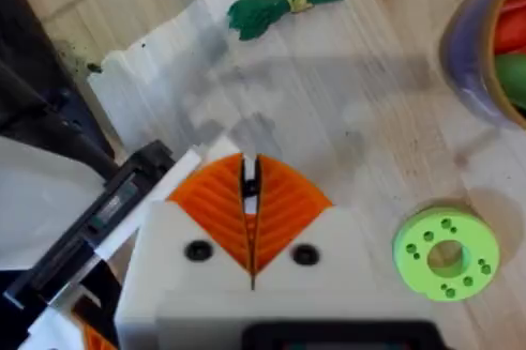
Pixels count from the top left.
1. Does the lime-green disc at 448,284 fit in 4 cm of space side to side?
No.
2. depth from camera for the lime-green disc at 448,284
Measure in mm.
363 mm.
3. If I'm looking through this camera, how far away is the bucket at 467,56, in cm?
28 cm.
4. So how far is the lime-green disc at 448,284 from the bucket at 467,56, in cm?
21 cm.
